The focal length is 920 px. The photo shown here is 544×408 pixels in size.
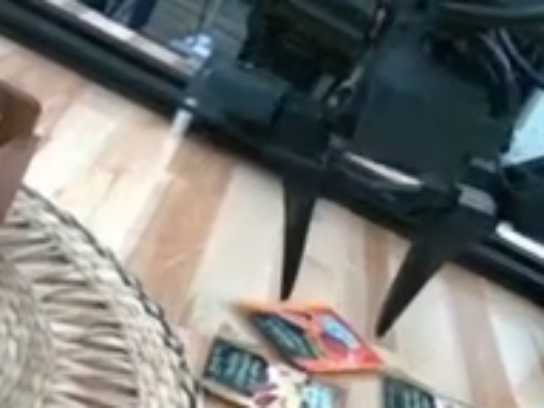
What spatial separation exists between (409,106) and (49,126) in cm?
31.3

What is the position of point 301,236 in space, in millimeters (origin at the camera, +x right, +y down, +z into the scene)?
(16, 16, 444)

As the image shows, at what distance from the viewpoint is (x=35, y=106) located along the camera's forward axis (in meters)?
0.46

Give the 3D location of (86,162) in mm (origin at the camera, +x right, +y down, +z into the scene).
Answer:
(-111, -23, 607)

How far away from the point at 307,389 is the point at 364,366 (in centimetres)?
5.8

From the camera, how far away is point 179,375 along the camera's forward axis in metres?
0.43

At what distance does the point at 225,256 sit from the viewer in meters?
0.58

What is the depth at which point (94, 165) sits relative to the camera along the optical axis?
0.61 metres

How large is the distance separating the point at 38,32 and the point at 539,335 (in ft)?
1.50

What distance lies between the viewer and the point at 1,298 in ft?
1.40

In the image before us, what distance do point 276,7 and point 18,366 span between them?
1.309 ft

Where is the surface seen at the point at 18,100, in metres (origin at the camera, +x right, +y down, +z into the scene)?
(-0.112, -0.045, 0.455)

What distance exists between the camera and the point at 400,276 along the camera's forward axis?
44.5 cm

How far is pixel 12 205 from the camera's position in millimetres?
474

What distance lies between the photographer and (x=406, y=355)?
57.4 cm

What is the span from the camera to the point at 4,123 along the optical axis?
1.494 feet
